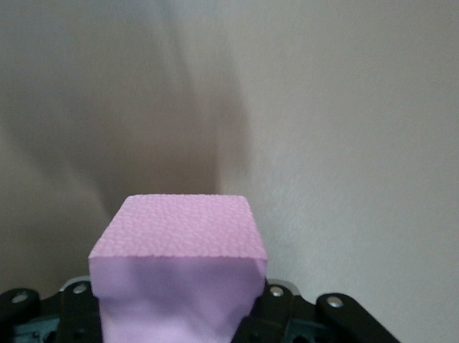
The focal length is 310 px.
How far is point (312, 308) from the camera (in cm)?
11.2
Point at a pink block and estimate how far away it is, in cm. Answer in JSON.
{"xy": [179, 261], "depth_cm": 10.2}
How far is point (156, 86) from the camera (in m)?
0.179
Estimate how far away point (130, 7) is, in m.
0.168
